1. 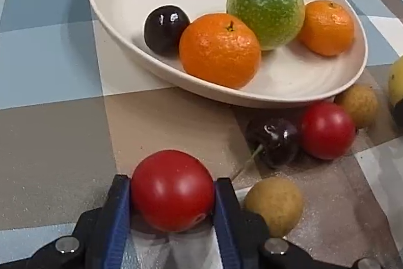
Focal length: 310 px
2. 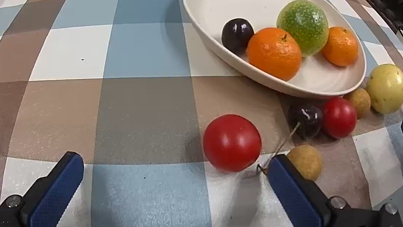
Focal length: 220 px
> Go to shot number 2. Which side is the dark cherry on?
Right
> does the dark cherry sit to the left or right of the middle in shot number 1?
Right
